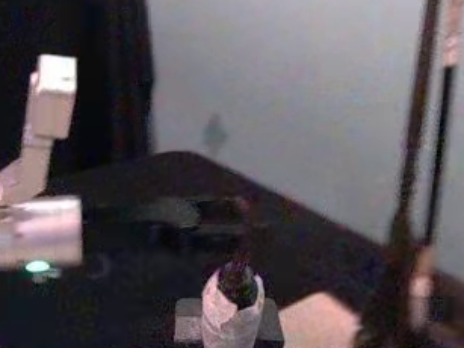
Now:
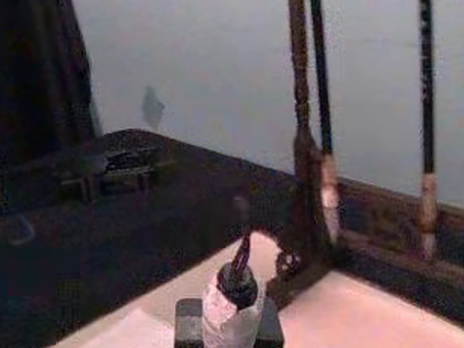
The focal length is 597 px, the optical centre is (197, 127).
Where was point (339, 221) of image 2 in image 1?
[428, 312]
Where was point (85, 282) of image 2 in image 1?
[147, 319]
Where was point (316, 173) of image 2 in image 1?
[411, 259]
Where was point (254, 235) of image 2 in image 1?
[325, 299]
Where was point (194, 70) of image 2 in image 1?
[268, 108]
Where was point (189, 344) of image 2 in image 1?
on the gripper
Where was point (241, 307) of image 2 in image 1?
on the gripper
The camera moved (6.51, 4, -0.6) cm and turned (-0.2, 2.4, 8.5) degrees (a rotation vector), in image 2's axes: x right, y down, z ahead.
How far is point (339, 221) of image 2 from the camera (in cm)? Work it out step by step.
Match in image 1: (428, 312)
Lens distortion: small
With the camera's turn undone = (428, 312) rotated by (0.2, -2.4, -8.5) degrees = (424, 273)
Parallax in x = 424 - 339 = 85 px
Pixels from centre = 424 - 197 = 227 px
Depth = (focal length × move right - pixels from centre × move ahead) / parallax = (597 × 6.51 - 227 × (-0.6)) / 85 = (3886.47 - (-136.2)) / 85 = 4022.67 / 85 = 47.3 cm
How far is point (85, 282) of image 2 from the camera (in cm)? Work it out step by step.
Match in image 1: (147, 319)
Lens distortion: small
With the camera's turn undone = (147, 319) rotated by (0.2, -2.4, -8.5) degrees = (151, 324)
Parallax in x = 151 - 85 = 66 px
Pixels from centre = 151 - 197 = -46 px
Depth = (focal length × move right - pixels from centre × move ahead) / parallax = (597 × 6.51 - (-46) × (-0.6)) / 66 = (3886.47 - 27.6) / 66 = 3858.87 / 66 = 58.5 cm
